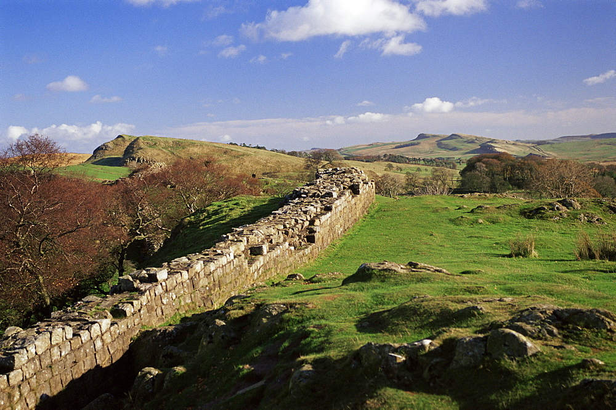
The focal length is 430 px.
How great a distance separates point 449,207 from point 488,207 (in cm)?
336

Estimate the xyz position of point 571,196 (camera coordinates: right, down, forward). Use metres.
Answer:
(27.02, -0.92, 43.84)

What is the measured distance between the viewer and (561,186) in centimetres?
4478

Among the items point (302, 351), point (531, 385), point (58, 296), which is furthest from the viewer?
point (58, 296)

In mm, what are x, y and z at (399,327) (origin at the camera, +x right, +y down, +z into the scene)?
(1580, 2113, 7383)

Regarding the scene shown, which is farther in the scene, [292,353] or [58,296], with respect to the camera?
[58,296]

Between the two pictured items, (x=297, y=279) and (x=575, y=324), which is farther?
(x=297, y=279)

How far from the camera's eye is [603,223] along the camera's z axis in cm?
2586

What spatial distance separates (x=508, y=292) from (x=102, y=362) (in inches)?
380

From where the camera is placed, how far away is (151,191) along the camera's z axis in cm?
4800

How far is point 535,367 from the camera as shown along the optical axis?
16.3 feet

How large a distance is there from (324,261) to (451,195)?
82.4ft

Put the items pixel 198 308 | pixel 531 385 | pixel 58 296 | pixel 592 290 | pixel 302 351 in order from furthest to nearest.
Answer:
pixel 58 296
pixel 198 308
pixel 592 290
pixel 302 351
pixel 531 385

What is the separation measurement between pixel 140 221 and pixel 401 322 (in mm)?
37520

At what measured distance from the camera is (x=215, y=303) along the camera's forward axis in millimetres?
14367

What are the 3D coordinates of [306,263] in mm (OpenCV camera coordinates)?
(-72, 2743, 19922)

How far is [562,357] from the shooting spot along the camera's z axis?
5.07m

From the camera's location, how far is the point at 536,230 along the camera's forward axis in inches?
968

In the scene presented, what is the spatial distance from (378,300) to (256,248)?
26.2ft

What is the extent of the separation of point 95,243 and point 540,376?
3091 centimetres

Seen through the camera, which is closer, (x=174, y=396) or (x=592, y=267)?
(x=174, y=396)

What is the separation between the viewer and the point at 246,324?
10.2m

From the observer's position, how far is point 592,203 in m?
29.1
